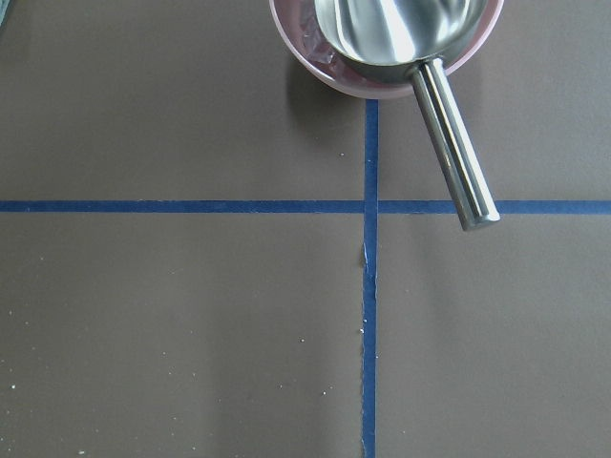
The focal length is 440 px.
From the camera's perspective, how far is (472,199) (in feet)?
0.733

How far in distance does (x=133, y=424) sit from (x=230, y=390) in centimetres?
8.5

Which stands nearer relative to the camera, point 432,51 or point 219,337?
point 432,51

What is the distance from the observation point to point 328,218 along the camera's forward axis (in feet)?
1.126

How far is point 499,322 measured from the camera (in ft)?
1.066

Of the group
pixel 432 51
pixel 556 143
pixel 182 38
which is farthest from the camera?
pixel 182 38

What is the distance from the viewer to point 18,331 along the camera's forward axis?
14.55 inches

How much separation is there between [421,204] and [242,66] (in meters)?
0.181

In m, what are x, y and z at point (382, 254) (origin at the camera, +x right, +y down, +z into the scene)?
(0.058, 0.020, 0.337)

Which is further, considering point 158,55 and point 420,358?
point 158,55

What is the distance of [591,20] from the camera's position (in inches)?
12.91

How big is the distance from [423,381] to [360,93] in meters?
0.213

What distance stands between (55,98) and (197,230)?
17.0cm

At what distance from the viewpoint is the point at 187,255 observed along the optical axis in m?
0.355

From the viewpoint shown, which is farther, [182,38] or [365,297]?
[182,38]

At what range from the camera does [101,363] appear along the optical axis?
1.179 feet

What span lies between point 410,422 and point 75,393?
0.269 metres

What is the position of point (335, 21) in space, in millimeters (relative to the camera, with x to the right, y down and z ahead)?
(17, -122, 261)

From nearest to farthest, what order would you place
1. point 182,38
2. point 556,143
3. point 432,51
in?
point 432,51, point 556,143, point 182,38

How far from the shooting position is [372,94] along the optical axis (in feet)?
0.960

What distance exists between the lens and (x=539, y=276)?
0.323 meters

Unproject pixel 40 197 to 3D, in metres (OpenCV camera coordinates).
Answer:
(-0.225, -0.025, 0.373)

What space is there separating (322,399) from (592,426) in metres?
0.194
